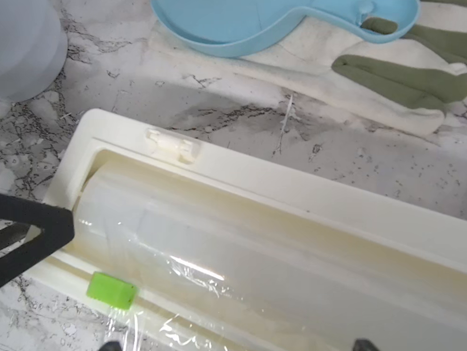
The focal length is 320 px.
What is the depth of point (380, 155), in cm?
22.2
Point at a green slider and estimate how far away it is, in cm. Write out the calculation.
Position in the image: (108, 288)
Opposite edges: (90, 282), (133, 299)
Size in the image = sqrt((133 - 90)**2 + (299 - 282)**2) = 46 px
True size ~ 2.3 cm
Distance from the camera = focal length * true size / size in the image = 320 * 2.3 / 46 = 16.0 cm
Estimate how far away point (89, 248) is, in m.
0.17
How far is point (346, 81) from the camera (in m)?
0.23
